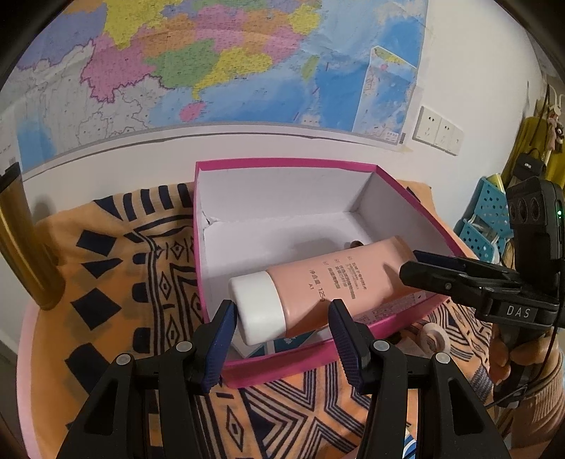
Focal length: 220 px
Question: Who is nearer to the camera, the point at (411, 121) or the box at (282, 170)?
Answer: The box at (282, 170).

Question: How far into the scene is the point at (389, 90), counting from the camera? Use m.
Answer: 0.298 metres.

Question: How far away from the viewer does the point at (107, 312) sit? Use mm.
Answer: 194 millimetres.

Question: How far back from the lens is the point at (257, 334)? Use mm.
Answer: 112 millimetres.

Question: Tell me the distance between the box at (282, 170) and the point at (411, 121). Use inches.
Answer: 13.1 inches.

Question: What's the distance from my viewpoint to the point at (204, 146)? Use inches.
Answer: 11.5 inches.

